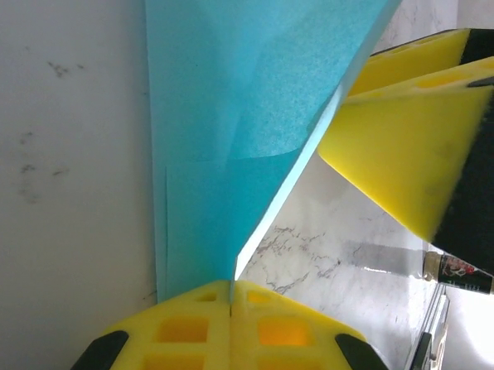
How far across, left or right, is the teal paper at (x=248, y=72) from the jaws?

4 mm right, roughly.

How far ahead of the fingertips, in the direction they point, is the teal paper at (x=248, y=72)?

Looks like 25 mm.

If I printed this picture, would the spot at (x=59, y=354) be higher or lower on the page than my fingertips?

In the picture, the spot at (x=59, y=354) appears lower than the fingertips.

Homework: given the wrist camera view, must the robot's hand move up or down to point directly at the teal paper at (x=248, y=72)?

Go up to aim at the teal paper at (x=248, y=72).

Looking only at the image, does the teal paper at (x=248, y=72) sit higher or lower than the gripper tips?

The teal paper at (x=248, y=72) is higher in the image.

